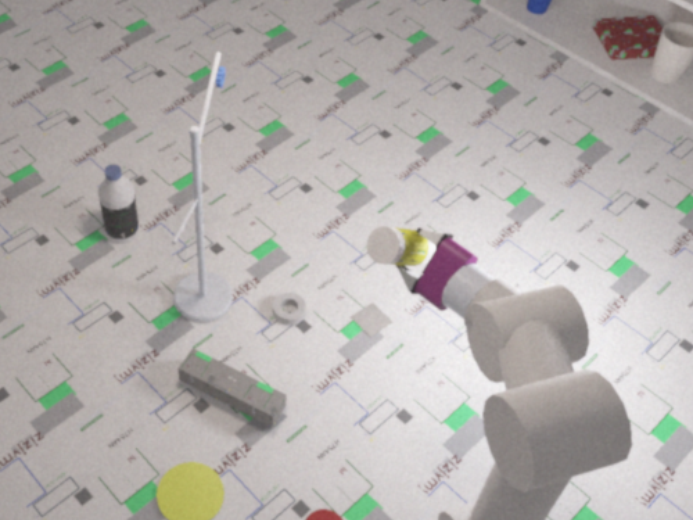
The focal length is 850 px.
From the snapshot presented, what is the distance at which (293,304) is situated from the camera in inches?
61.13

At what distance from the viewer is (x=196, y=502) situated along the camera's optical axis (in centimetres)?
130.2

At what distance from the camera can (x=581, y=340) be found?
3.716 ft

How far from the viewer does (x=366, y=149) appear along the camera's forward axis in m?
1.826

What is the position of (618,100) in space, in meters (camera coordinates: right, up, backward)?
(0.604, 0.356, -1.995)

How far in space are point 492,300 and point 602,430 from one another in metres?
0.258

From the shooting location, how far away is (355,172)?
178.0cm

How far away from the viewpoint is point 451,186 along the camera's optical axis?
5.842ft

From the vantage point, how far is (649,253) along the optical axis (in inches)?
67.68

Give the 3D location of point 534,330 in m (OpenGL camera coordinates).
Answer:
(0.230, -0.087, -1.092)

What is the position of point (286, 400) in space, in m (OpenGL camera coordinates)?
(-0.099, -0.231, -1.408)

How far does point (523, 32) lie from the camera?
212.4cm

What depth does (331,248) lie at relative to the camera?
64.86 inches
